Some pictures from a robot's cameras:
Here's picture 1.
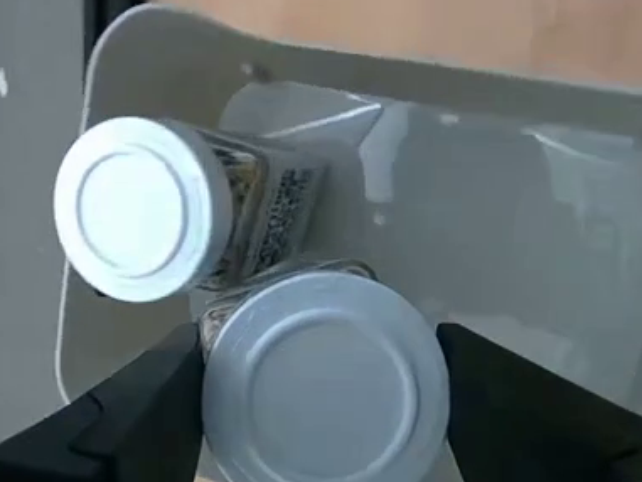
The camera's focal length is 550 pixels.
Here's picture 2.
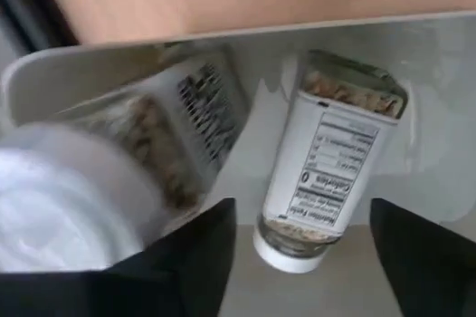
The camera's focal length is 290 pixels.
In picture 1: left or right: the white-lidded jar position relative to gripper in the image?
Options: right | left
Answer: left
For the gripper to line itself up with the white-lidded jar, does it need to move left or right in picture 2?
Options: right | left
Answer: right
